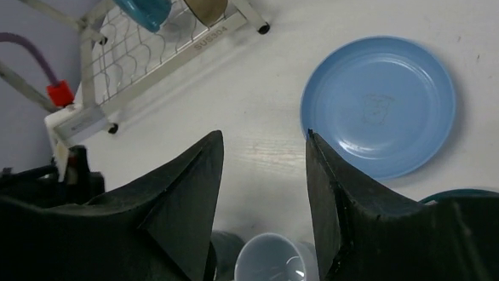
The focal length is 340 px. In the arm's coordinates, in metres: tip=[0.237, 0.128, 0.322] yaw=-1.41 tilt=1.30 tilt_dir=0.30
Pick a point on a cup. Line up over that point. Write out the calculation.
Cup: pixel (277, 267)
Going straight down, the gripper lands at: (390, 201)
Offset right in the picture ~ -0.130 m
Offset up in the picture ~ -0.075 m
Picture right, in the arm's axes = (cos(yaw), sin(yaw)) = (cos(-1.41), sin(-1.41)) = (0.160, -0.987)
Picture up, in the arm's axes = (-sin(yaw), cos(yaw)) = (0.987, 0.160)
Move = offset right * picture right + offset up * picture up = -0.130 * (0.160, -0.987) + (-0.075) * (0.987, 0.160) = (-0.095, 0.116) m
Goal = tip + move = (0.237, 0.128) + (-0.095, 0.116) = (0.142, 0.244) m
Length of the move = sqrt((-0.095)**2 + 0.116**2) = 0.150 m
Lined up before moving (within 0.02 m)? 0.150 >= 0.02, so no
